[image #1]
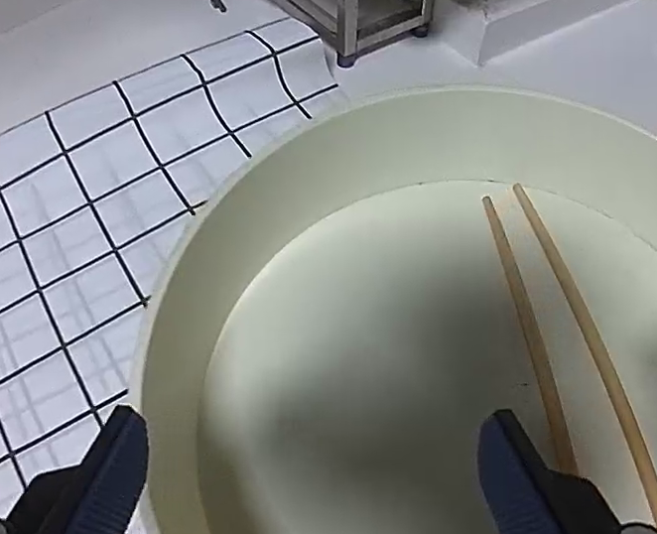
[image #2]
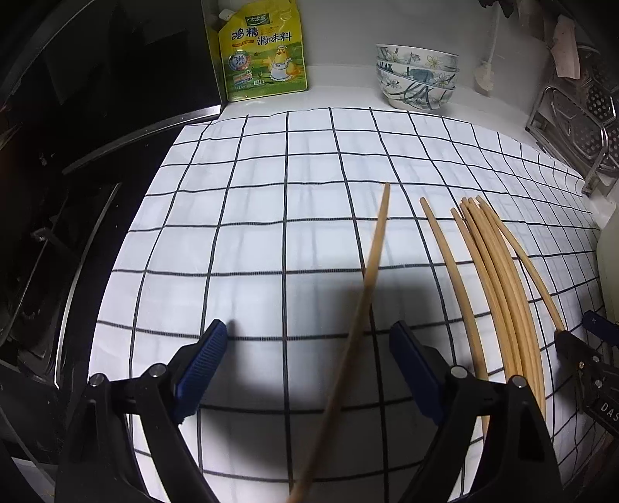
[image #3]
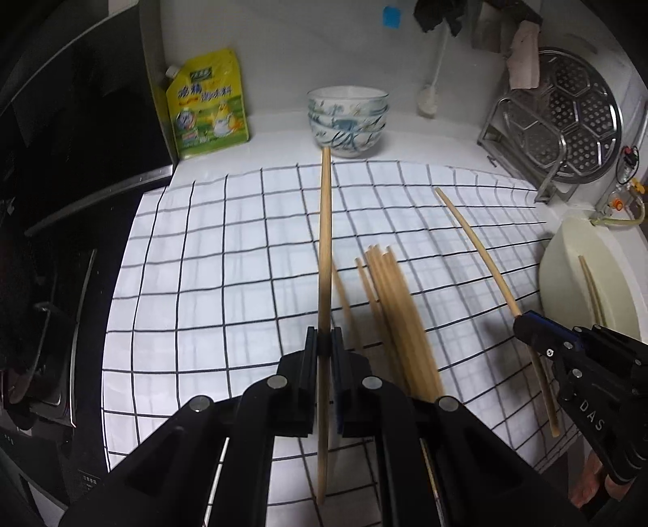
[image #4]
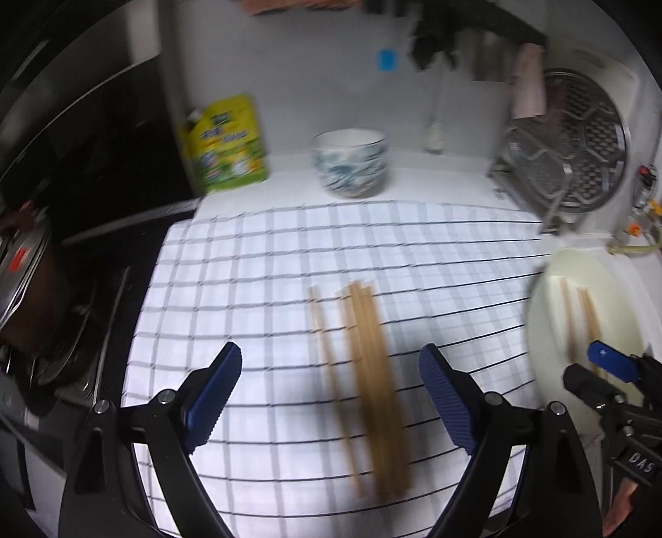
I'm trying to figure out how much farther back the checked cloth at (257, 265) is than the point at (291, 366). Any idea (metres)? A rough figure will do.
0.08

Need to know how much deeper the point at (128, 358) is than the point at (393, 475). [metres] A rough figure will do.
0.06

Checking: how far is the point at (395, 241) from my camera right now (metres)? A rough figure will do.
0.36

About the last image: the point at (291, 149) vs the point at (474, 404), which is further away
point at (291, 149)

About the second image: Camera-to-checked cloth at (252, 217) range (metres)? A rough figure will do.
0.16

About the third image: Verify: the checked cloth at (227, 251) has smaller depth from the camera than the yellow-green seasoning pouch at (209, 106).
Yes

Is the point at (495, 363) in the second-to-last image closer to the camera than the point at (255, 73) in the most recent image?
Yes

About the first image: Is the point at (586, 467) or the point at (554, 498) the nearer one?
point at (554, 498)

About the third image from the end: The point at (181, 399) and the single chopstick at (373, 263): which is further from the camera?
single chopstick at (373, 263)

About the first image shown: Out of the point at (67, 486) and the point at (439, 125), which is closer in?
point at (67, 486)

